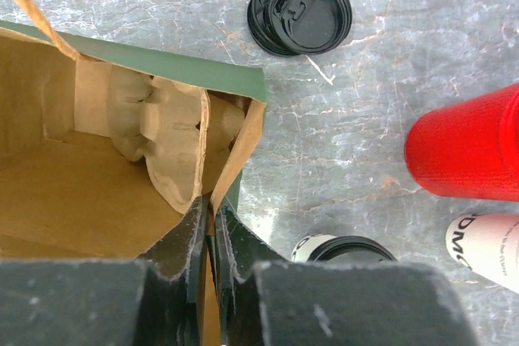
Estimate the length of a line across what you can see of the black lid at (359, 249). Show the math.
Actual size ≈ 6.0 cm
Endpoints: (314, 249), (386, 249)
Size in the image = 386 - 314 = 72 px
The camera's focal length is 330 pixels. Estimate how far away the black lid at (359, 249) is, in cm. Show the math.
Depth = focal length * actual size / size in the image = 330 * 6.0 / 72 = 27.5 cm
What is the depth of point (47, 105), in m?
0.316
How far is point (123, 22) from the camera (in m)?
0.403
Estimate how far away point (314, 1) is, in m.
0.358
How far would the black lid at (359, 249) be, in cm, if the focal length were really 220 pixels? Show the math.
Depth = focal length * actual size / size in the image = 220 * 6.0 / 72 = 18.3 cm
